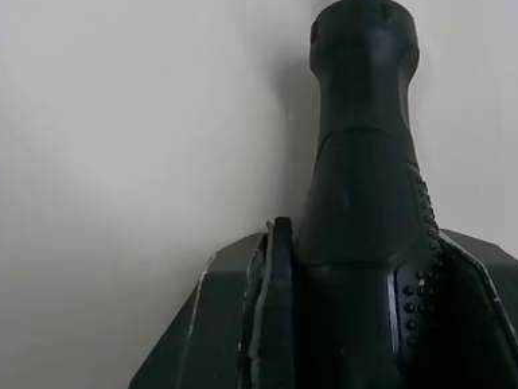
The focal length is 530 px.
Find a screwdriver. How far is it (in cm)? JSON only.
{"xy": [366, 244], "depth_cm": 7.8}
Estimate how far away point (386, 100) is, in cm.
9.5
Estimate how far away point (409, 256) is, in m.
0.08
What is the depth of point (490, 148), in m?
0.12
